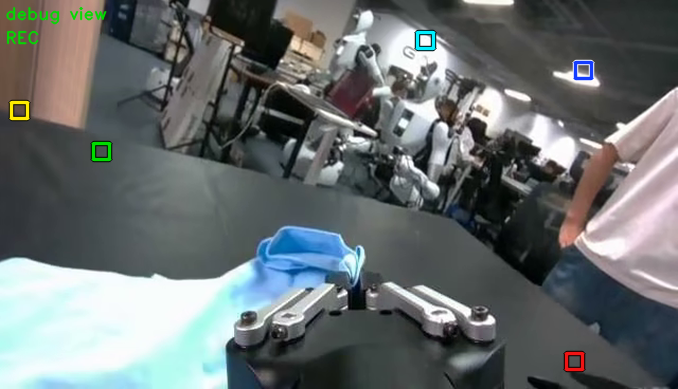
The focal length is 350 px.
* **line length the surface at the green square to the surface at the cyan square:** 5.9 m.
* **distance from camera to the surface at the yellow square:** 1.5 m.
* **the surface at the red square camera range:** 0.5 m.
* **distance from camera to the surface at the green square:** 0.5 m.
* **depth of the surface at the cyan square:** 5.6 m.
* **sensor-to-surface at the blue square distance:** 5.1 m.
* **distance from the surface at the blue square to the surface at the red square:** 6.0 m.
